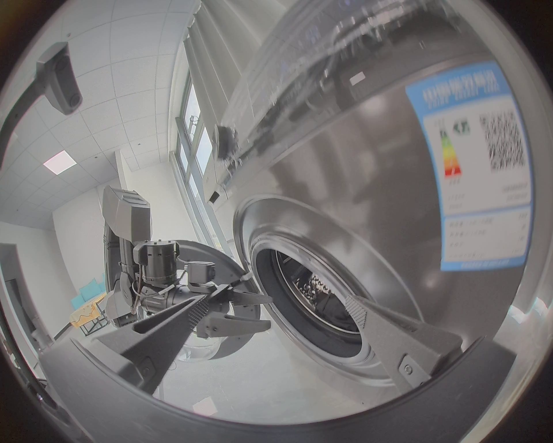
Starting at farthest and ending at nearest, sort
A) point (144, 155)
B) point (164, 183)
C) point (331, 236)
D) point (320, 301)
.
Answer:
point (164, 183) → point (144, 155) → point (320, 301) → point (331, 236)

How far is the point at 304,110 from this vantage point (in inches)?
3.74

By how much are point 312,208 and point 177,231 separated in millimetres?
4061

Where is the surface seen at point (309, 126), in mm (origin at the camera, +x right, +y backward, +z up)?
(25, -100, 72)

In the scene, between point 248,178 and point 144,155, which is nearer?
point 248,178

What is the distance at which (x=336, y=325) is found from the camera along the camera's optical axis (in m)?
0.325

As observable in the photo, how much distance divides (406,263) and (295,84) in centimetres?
15.1

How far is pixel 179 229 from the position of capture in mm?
3352

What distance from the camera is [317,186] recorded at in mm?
122

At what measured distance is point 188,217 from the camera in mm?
3462

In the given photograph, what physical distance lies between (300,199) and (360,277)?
0.098 m

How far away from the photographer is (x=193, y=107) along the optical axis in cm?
168.5

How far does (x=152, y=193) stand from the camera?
10.013 ft

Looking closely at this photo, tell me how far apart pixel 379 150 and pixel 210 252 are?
16.75 inches

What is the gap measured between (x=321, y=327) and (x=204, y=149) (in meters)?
2.479

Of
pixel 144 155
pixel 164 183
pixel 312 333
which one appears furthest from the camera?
pixel 164 183

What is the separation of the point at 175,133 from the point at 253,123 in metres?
3.678

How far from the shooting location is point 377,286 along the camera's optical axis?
0.116 metres

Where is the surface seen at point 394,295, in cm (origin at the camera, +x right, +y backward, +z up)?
(10.4, -10.2, -6.5)

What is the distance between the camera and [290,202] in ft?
0.520

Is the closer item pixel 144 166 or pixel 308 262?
pixel 308 262

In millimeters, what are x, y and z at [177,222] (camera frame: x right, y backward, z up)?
(-2465, -3325, -19)

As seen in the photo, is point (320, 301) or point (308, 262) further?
point (320, 301)
